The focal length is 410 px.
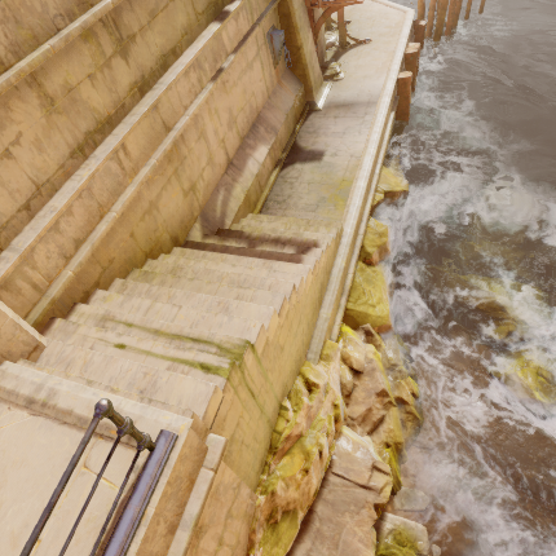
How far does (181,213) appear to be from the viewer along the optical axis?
775 cm

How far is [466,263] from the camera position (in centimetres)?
1032

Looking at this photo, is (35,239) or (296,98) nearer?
(35,239)

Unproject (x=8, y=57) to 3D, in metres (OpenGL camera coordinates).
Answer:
(-3.03, 2.48, -4.37)

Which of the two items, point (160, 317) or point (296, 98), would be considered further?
point (296, 98)

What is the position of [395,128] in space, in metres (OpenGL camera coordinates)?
(4.06, 5.25, -14.33)

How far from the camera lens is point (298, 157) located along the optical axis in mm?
11044

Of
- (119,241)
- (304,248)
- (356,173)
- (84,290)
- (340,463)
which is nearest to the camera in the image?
(84,290)

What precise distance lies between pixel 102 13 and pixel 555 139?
1360 cm

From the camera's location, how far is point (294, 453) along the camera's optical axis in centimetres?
626

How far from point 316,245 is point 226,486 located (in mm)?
4486

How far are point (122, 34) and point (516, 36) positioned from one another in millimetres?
18068

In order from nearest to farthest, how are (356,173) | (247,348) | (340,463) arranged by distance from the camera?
(247,348) → (340,463) → (356,173)

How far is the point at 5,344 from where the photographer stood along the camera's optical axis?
14.0 feet

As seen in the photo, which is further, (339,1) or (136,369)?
(339,1)

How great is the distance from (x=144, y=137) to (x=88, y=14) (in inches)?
70.4

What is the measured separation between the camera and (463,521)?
7086 millimetres

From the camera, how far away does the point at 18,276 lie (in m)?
4.76

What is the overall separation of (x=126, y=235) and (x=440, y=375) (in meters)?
6.65

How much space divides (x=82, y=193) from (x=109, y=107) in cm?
145

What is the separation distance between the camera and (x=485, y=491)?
24.0 feet

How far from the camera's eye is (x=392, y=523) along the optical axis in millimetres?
6964

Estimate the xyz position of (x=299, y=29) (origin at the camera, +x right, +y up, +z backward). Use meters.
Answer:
(0.56, 6.75, -10.81)
